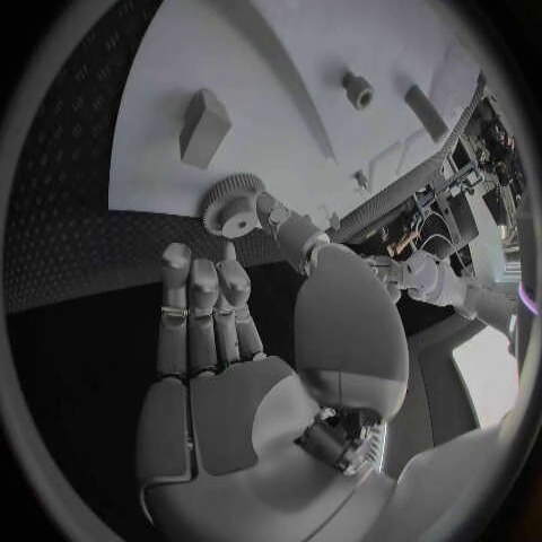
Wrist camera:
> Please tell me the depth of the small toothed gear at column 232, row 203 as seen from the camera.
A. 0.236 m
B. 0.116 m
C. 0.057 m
B.
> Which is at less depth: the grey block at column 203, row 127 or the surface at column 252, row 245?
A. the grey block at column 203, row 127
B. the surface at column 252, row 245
A.
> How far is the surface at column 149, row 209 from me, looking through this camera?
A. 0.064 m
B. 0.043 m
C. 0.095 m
C.
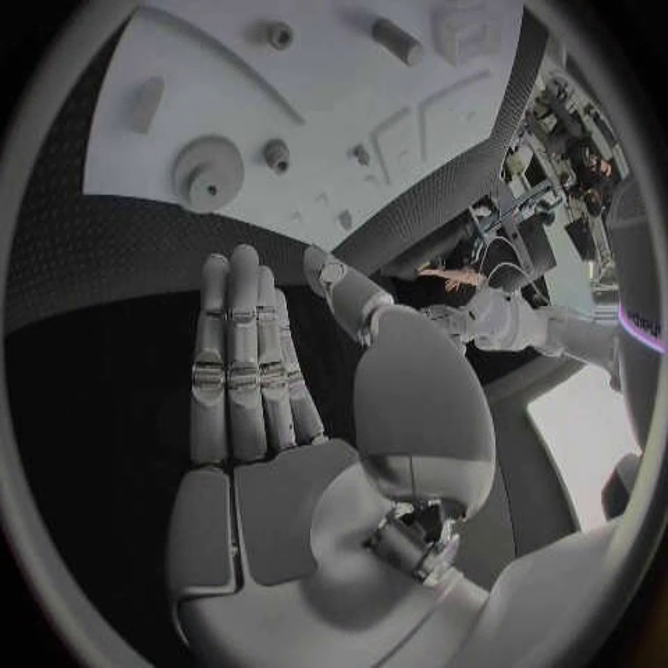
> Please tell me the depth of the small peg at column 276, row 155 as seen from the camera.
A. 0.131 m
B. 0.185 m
A.
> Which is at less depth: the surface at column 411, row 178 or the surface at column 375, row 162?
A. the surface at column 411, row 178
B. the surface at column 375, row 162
B.
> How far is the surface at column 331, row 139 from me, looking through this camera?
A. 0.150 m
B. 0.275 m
A.
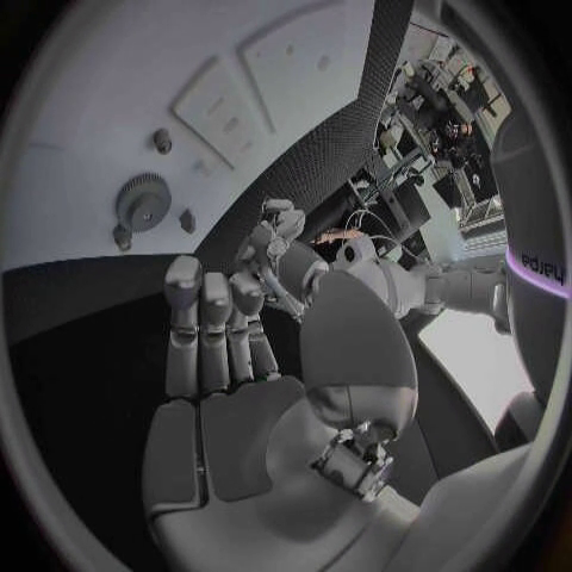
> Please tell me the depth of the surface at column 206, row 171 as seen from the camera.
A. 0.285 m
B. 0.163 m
B.
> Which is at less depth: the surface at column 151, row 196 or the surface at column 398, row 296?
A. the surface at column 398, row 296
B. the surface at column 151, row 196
B.
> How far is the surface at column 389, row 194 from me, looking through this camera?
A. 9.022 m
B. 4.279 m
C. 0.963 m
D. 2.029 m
C.
